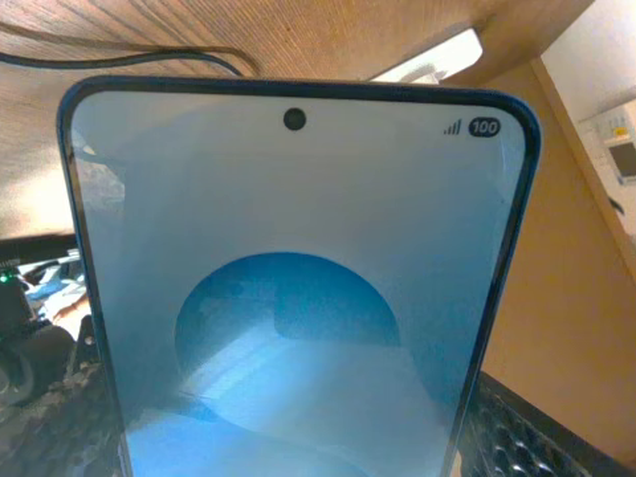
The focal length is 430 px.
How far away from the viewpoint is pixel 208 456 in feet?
0.31

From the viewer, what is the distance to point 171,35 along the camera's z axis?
0.749 feet

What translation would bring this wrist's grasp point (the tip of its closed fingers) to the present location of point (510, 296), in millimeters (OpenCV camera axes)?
(377, 77, 751)

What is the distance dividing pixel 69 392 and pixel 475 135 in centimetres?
8.2

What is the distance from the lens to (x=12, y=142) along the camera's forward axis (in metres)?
0.26

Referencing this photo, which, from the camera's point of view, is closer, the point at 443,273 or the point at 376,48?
the point at 443,273

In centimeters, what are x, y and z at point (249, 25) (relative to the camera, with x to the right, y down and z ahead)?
(-4.1, -12.8, 25.5)

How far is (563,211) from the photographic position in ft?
2.70

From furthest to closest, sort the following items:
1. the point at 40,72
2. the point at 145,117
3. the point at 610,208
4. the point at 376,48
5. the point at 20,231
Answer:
the point at 610,208 → the point at 20,231 → the point at 376,48 → the point at 40,72 → the point at 145,117

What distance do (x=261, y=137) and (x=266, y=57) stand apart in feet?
0.87

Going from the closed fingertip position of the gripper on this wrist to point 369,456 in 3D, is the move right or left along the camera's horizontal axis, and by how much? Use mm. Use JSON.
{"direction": "right", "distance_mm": 17}

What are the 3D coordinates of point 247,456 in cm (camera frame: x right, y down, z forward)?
(-1.6, 4.9, 9.5)

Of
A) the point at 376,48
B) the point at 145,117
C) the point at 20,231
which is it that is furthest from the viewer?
the point at 20,231

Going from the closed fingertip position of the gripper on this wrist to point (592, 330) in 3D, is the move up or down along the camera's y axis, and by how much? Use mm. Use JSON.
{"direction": "down", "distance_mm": 139}

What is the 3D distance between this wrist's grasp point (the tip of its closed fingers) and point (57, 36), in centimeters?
19.3

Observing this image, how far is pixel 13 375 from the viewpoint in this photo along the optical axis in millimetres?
400

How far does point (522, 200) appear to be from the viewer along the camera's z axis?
0.240 ft

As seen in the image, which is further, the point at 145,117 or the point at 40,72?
the point at 40,72

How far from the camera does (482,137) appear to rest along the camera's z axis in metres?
0.07

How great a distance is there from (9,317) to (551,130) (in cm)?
90.2

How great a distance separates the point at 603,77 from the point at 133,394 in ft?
2.53

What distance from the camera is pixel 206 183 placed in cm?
7.1

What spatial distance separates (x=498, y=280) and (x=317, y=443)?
0.170ft

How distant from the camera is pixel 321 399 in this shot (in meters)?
0.09

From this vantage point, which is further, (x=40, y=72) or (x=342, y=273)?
(x=40, y=72)

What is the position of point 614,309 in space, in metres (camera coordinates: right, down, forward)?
(0.547, 0.131, 0.817)

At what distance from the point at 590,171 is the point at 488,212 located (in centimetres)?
88.5
